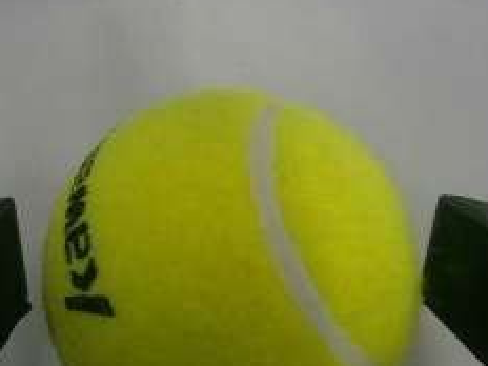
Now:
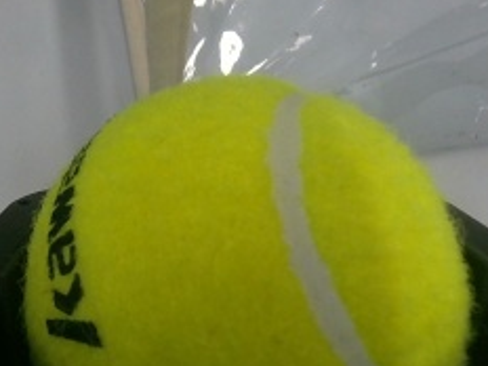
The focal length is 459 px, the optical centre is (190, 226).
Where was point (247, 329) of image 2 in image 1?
moved
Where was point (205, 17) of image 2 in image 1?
out of view
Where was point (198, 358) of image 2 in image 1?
moved
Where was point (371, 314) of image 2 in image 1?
moved
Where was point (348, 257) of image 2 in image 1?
moved
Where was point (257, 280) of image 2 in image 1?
moved
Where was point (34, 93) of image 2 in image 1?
out of view
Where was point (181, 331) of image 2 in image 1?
moved
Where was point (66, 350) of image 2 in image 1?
on the gripper
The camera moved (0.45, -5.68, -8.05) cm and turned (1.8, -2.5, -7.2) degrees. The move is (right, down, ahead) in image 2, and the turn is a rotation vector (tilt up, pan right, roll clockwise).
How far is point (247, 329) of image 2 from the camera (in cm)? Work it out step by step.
Same point in image 1: it moved, so can't triangulate
Depth by eye ≈ 5.4 cm
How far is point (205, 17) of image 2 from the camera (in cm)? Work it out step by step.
Same point in image 1: out of view, so can't triangulate
Depth by eye ≈ 22.8 cm
